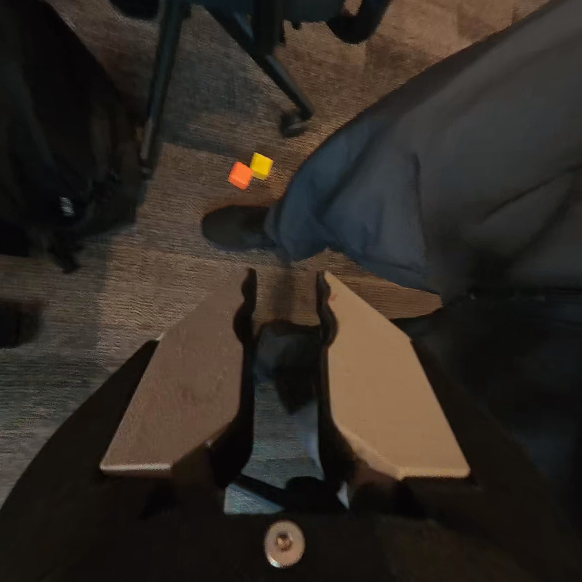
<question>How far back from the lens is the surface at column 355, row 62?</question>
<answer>roughly 0.954m</answer>
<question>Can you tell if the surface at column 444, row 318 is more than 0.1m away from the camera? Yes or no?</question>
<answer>yes</answer>
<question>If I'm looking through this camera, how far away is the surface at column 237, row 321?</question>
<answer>roughly 0.102m</answer>
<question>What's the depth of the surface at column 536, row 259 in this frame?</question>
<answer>roughly 0.180m</answer>
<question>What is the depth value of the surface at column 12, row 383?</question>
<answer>roughly 0.688m</answer>
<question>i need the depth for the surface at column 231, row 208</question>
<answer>roughly 0.821m</answer>
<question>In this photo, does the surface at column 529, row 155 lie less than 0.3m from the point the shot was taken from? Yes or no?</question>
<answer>yes</answer>
